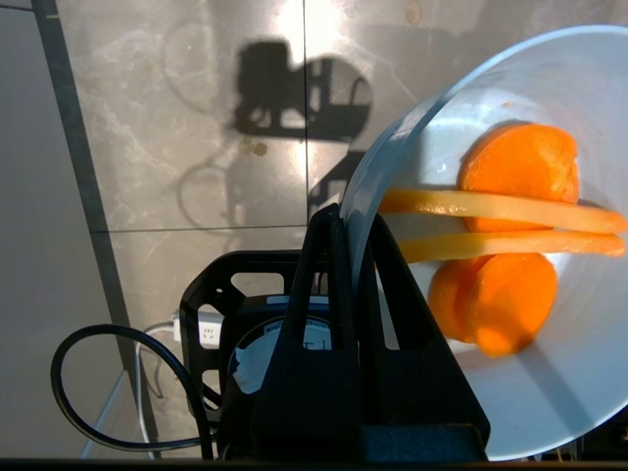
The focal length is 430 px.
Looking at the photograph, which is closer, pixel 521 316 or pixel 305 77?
pixel 521 316

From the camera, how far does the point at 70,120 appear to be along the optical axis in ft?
2.287

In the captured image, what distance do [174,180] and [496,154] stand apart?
65.2 cm

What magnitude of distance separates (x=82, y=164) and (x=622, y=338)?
0.781 metres

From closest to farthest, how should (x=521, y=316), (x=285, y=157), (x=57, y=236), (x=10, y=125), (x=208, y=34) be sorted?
(x=521, y=316)
(x=10, y=125)
(x=57, y=236)
(x=208, y=34)
(x=285, y=157)

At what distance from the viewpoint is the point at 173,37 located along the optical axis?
2.148ft

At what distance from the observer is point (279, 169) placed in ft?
2.463

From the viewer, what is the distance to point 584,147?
0.639 ft

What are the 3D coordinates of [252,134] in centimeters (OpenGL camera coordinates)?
(-10.4, 17.1, -72.4)

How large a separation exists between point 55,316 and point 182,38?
0.448 meters

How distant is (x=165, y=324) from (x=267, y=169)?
0.389m

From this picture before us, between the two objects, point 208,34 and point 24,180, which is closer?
point 24,180

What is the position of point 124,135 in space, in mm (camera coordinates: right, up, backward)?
(-319, 169, -713)

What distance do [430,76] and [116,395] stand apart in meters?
0.766

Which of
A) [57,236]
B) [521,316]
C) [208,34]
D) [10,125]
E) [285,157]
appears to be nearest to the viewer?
[521,316]

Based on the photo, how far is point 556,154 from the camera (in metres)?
0.191

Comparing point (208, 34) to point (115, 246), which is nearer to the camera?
point (208, 34)

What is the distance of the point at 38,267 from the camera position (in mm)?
534

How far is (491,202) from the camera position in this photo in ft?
0.594

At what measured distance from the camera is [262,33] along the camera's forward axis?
2.167ft

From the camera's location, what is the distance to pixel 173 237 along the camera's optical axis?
0.794 meters

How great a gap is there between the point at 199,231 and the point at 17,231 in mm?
327

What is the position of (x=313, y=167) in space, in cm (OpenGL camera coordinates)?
(-0.2, 12.0, -75.2)
